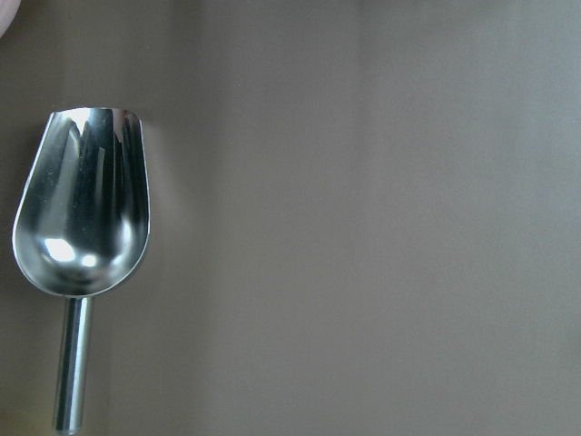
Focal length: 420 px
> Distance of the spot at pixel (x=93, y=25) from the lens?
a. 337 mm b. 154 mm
a. 337 mm
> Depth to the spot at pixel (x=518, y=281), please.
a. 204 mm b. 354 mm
b. 354 mm
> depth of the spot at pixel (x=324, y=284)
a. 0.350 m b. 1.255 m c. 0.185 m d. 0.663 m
a. 0.350 m
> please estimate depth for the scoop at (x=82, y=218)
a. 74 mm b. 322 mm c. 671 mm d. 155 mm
b. 322 mm
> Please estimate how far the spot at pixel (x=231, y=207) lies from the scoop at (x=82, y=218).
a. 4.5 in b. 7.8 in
a. 4.5 in
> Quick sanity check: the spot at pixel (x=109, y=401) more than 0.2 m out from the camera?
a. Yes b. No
a. Yes
